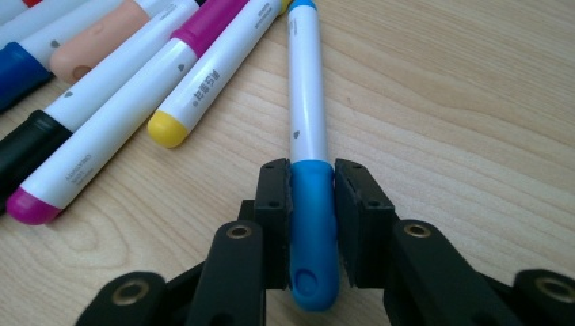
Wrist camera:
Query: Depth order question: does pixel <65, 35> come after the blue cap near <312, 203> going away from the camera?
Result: Yes.
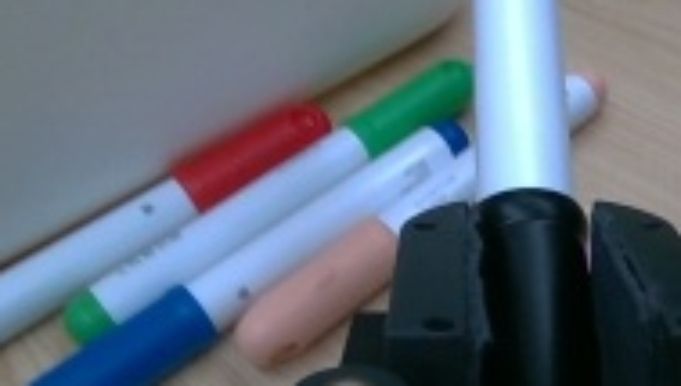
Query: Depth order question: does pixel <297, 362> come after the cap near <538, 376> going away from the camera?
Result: Yes.
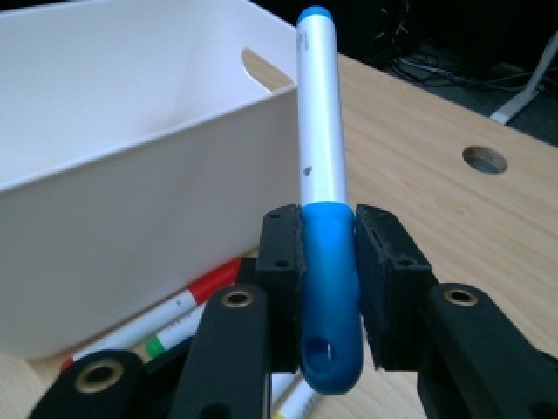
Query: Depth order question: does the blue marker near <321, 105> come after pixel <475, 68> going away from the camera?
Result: No.
